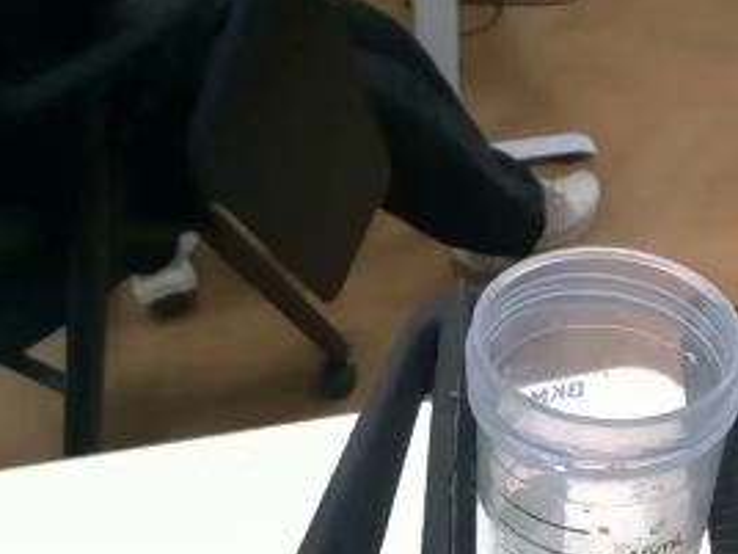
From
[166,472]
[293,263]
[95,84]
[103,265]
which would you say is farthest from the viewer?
[293,263]

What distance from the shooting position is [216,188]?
30.36 inches

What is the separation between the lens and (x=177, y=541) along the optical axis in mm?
291

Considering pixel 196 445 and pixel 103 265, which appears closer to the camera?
pixel 196 445

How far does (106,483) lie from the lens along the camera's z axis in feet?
1.021

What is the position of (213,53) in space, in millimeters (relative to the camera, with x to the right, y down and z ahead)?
(-118, -174, 759)

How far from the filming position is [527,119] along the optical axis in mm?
1801

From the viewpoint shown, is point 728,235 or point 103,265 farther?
point 728,235

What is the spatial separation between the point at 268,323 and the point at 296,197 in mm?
562

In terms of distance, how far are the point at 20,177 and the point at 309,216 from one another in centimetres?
27.1

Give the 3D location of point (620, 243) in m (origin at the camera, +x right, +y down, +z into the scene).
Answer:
(0.431, -0.057, 1.493)

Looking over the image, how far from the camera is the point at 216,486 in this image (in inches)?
12.03

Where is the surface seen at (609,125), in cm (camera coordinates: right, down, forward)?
(48.3, -30.2, 176.8)

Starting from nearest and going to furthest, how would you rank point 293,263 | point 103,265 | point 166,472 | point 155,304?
point 166,472 < point 103,265 < point 293,263 < point 155,304

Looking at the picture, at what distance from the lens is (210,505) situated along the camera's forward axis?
0.300m

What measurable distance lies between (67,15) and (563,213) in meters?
0.939

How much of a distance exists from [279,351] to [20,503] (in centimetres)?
106.1

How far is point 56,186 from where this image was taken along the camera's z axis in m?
0.753

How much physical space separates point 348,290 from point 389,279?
0.069 metres

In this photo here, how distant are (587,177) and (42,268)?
1.006 metres

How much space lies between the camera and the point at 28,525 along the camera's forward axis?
302mm

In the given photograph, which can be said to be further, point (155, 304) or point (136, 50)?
point (155, 304)

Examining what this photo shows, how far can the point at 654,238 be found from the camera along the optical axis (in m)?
1.491
